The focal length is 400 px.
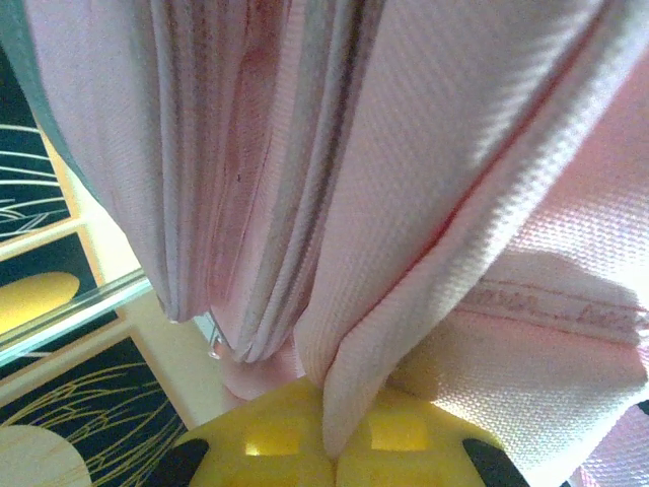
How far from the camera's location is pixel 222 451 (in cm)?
6.1

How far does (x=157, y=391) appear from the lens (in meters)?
0.773

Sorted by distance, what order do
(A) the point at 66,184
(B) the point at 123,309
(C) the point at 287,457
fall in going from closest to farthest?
(C) the point at 287,457 < (A) the point at 66,184 < (B) the point at 123,309

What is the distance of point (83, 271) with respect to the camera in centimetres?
71.8

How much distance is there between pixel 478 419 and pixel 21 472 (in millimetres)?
858

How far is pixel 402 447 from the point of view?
0.225ft

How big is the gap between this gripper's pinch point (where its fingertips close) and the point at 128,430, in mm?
792

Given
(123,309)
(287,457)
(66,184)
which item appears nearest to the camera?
(287,457)

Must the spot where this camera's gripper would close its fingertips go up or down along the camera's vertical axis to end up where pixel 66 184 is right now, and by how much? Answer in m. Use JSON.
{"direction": "up", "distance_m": 0.119}

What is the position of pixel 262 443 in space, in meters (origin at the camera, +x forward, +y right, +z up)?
(0.067, -0.010, -0.033)

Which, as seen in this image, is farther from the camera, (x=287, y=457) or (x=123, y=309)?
(x=123, y=309)

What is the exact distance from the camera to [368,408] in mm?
72

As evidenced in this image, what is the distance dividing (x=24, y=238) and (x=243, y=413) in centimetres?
63.8

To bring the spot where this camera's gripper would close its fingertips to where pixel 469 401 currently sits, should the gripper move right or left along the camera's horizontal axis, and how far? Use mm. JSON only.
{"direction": "right", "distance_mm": 25}

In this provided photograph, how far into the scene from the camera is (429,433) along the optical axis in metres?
0.065

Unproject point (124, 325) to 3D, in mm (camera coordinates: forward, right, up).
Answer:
(812, -408, -158)

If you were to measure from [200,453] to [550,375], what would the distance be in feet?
0.201

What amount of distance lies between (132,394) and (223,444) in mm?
818

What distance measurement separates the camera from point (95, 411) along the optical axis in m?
0.728

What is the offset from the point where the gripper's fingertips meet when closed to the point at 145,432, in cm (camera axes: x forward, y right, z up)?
(64.2, -33.3, -30.8)

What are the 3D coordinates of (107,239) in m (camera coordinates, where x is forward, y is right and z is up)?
(0.689, -0.374, 0.014)

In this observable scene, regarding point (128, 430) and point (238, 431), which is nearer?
point (238, 431)

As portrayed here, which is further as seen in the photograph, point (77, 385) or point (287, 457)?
point (77, 385)

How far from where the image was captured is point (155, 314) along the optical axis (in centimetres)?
83.9

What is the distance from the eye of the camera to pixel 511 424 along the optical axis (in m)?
0.075

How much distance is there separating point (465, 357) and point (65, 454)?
0.845m

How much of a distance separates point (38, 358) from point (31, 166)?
0.445m
